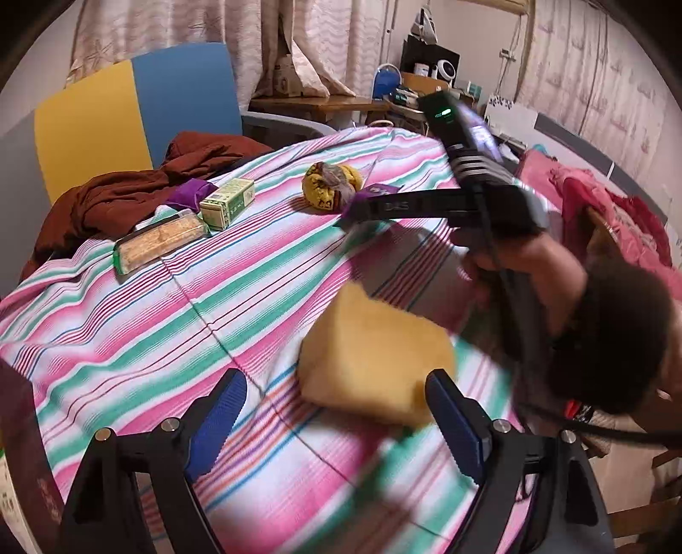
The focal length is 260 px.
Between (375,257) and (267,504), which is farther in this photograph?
(375,257)

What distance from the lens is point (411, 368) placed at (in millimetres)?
123

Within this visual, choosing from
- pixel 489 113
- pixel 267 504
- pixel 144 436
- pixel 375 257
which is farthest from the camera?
pixel 489 113

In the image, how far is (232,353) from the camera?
162mm

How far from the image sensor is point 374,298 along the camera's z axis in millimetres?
205

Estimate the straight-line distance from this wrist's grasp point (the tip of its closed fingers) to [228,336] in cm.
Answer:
8.4

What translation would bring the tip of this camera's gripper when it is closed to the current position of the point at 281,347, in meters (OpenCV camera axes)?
(-0.035, -0.002, 0.037)

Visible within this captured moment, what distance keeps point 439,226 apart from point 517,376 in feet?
0.645

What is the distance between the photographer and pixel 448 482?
0.372 feet

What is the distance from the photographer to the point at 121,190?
0.236m

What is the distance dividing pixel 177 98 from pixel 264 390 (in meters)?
0.953

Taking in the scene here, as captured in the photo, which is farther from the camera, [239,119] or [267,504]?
[239,119]

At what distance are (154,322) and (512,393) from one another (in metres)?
0.278

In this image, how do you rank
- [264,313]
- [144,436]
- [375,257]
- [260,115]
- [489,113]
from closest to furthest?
[144,436] < [264,313] < [375,257] < [260,115] < [489,113]

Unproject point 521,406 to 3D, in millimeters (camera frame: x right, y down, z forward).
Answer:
(137, 80, 145)

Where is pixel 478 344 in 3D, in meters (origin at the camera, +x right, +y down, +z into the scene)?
(0.112, 0.036, 0.180)

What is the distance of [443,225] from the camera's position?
0.964ft

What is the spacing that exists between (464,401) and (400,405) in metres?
0.036

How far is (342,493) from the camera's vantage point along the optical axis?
110 millimetres

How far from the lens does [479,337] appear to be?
18.5cm

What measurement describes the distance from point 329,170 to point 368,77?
1.616 metres

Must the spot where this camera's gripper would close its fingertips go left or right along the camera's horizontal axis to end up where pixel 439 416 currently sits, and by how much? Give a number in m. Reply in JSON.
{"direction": "right", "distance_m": 0.043}

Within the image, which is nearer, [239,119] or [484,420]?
[484,420]

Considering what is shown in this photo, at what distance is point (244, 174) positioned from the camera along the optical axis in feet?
1.110

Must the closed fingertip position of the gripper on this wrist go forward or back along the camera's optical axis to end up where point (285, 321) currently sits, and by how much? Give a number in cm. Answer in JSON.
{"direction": "forward", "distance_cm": 5.4}

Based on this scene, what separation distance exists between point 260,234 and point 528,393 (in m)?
0.285

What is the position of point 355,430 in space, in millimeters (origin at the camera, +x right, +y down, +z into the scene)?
(11, 75, 135)
